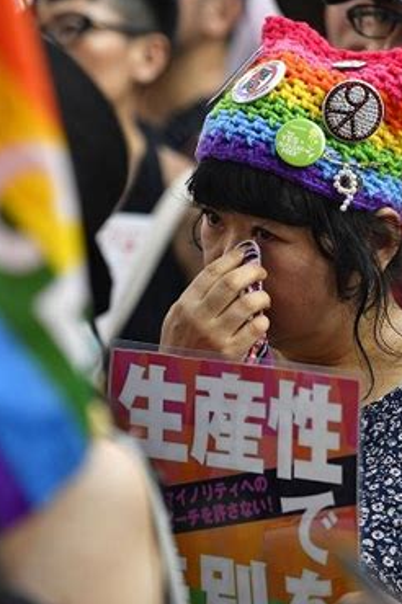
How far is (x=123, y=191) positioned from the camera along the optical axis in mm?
9073

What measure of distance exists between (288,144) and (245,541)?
874mm

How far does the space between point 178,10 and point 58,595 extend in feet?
25.1

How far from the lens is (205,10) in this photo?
13.3m

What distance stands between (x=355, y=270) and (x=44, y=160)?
2433 mm

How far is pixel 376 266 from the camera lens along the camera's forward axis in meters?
6.88

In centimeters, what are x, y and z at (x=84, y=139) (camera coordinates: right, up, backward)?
(-24, 33, -864)

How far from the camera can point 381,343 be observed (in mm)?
6856

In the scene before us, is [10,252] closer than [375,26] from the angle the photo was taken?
Yes

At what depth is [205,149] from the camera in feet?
22.8

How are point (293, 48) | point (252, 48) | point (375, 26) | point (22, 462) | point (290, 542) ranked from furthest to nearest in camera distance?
point (252, 48)
point (375, 26)
point (293, 48)
point (290, 542)
point (22, 462)

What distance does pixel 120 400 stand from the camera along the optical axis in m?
6.32

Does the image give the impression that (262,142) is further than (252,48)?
No

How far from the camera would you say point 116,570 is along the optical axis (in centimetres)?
456

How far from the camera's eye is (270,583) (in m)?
6.05

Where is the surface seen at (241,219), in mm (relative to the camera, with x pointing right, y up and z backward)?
(64, 133, -6847)

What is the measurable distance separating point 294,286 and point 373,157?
254 millimetres

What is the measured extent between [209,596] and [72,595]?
166cm

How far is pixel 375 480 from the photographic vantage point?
6.57 metres

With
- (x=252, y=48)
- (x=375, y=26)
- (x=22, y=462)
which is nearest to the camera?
(x=22, y=462)

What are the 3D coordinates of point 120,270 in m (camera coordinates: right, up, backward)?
(-0.19, 0.07, -9.92)

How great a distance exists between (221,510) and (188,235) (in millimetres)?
3796
